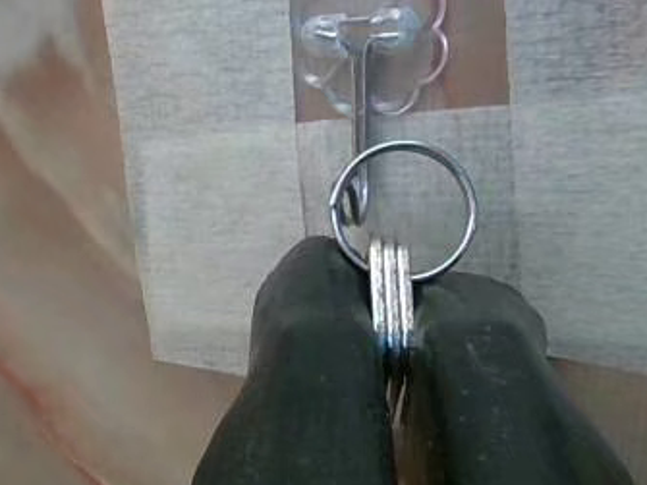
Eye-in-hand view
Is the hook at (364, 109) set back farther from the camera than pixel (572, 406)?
Yep.
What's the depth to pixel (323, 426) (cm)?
Relative to the camera, pixel (323, 426) sits at a depth of 6.5 cm.
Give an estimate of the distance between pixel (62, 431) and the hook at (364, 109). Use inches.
The actual distance between pixel (62, 431) and the hook at (364, 109) is close to 3.5 in.
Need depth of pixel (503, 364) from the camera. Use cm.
The depth of pixel (503, 364) is 8.2 cm.
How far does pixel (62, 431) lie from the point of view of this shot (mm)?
In camera coordinates, pixel (62, 431) has a depth of 151 mm.
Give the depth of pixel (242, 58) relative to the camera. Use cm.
Pixel (242, 58) is at a depth of 11.0 cm.
